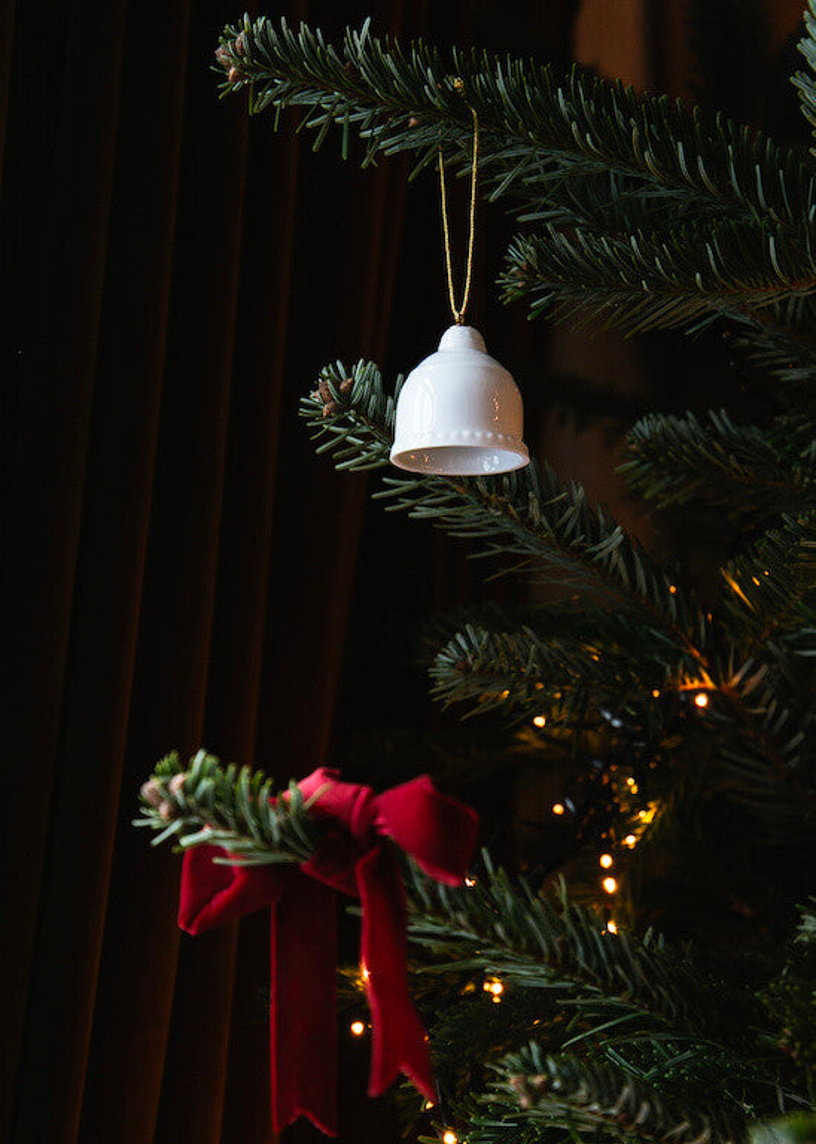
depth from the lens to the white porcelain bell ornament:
73.1 centimeters
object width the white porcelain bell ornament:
5.7 centimeters
